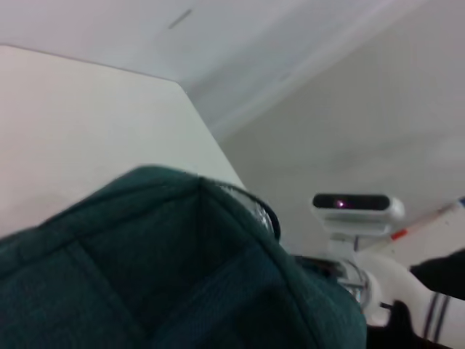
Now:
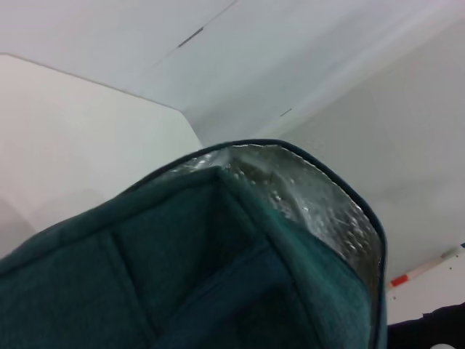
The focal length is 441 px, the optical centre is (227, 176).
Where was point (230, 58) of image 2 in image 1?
[221, 32]
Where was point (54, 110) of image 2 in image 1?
[57, 94]
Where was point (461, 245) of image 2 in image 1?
[459, 200]
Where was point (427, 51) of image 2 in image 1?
[426, 9]
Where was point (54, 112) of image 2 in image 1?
[57, 95]
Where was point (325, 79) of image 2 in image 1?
[321, 43]
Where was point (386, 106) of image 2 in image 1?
[386, 66]
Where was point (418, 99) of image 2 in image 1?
[417, 58]
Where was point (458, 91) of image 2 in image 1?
[457, 49]
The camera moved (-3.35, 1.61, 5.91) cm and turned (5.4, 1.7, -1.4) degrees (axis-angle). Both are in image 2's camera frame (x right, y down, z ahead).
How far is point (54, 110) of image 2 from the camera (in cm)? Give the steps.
In image 1: (57, 94)
Lens distortion: small
Corrected for the turn = (57, 94) rotated by (-5.4, -1.7, 1.4) degrees = (46, 131)
Parallax in y = 131 − 110 = 21 px
Pixels from centre = 131 − 176 = -45 px
Depth = (focal length × move down − pixels from centre × move ahead) ÷ parallax = (441 × 1.61 − (-45) × 5.91) ÷ 21 = (710.01 − (-265.95)) ÷ 21 = 975.96 ÷ 21 = 46.5 cm
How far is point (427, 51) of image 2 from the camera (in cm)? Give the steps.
In image 1: (426, 9)
Lens distortion: small
Corrected for the turn = (426, 9) rotated by (-5.4, -1.7, 1.4) degrees = (408, 61)
Parallax in x = 408 − 427 = -19 px
Pixels from centre = 408 − 227 = 181 px
Depth = (focal length × move right − pixels from centre × move ahead) ÷ parallax = (441 × (-3.35) − 181 × 5.91) ÷ (-19) = (-1477.35 − 1069.71) ÷ (-19) = -2547.06 ÷ (-19) = 134.1 cm
